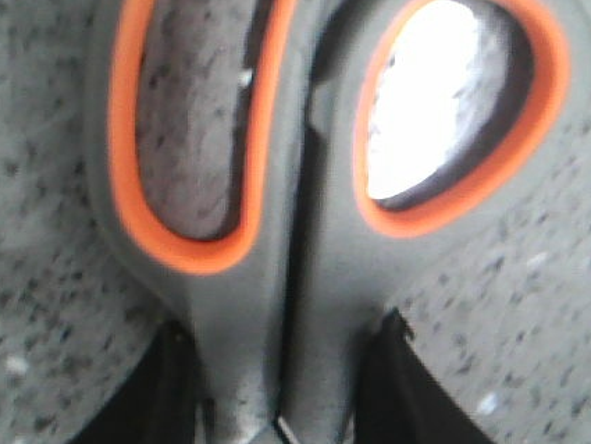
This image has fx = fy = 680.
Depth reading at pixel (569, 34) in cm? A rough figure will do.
About 11cm
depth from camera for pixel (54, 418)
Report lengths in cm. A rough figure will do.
About 13cm
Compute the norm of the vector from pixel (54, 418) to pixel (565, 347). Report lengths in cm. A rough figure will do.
About 10cm
